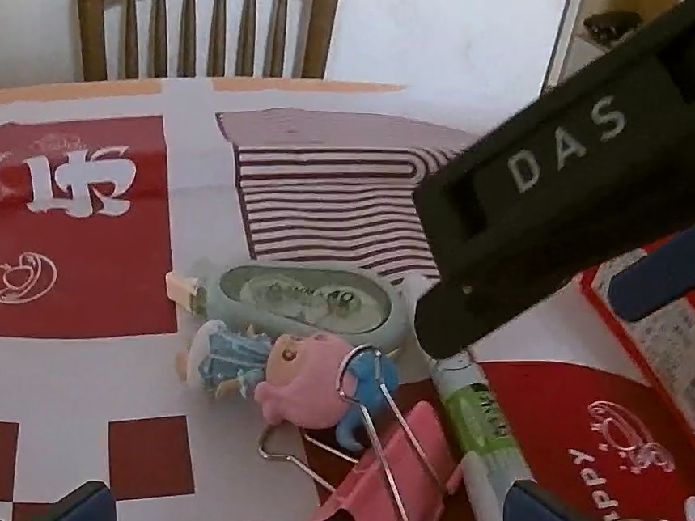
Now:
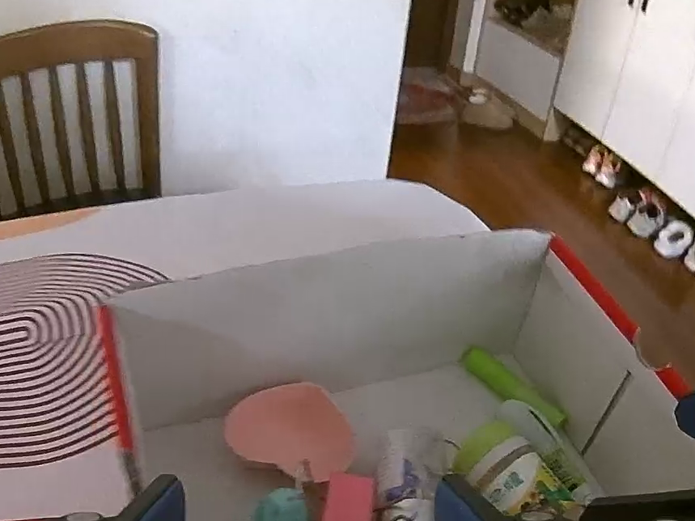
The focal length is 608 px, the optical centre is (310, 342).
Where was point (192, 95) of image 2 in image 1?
[356, 45]
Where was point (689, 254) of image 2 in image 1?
out of view
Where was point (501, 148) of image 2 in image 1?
hidden
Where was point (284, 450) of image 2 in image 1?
out of view
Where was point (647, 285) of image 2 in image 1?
out of view
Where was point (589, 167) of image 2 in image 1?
hidden
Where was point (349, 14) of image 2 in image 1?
out of view
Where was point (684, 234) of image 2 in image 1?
out of view
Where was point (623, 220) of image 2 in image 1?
out of view
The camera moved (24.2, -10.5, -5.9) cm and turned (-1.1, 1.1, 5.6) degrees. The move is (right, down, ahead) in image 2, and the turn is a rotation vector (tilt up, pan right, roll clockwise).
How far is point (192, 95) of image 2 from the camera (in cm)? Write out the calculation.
In image 1: (356, 45)
Lens distortion: too large to triangulate
Depth by eye ~ 111.0 cm
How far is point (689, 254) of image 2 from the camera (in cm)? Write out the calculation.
In image 1: out of view, so can't triangulate
Depth by eye ~ 183.0 cm
